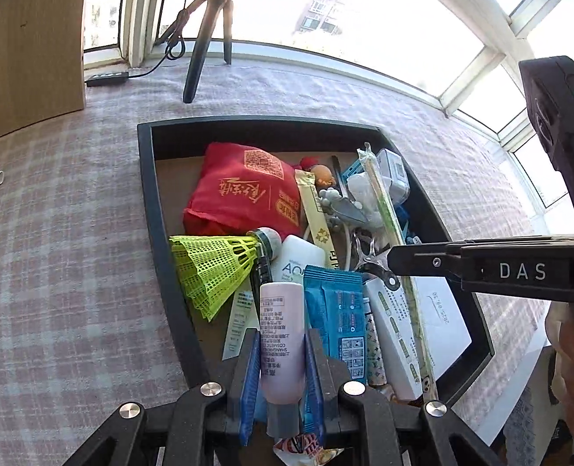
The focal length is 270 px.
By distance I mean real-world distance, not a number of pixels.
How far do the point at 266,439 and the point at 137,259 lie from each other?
0.180 m

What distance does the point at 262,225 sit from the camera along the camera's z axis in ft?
0.705

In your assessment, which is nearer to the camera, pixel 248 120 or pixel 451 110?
pixel 248 120

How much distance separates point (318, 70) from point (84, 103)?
44.8cm

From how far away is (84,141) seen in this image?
23.6cm

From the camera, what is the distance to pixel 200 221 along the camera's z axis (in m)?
0.196

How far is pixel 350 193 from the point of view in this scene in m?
0.263

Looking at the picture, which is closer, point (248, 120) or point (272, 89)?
point (248, 120)

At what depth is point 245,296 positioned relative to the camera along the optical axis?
0.205 m

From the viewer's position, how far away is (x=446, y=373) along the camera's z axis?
0.248 meters

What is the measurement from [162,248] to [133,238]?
0.065 metres

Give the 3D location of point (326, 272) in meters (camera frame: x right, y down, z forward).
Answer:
(0.029, 0.029, 0.197)

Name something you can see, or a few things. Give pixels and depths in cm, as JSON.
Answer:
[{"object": "chopsticks", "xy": [393, 231], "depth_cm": 16.5}, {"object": "pale pink tube", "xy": [281, 333], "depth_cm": 10.7}, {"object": "black tray", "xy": [160, 232], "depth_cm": 17.1}]

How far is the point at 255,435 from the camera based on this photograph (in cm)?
16.3

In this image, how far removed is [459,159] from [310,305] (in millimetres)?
623

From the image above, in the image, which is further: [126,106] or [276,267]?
[126,106]

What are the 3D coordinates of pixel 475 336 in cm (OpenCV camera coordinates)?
(23.4, 11.9, 25.6)

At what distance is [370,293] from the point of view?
0.722 ft
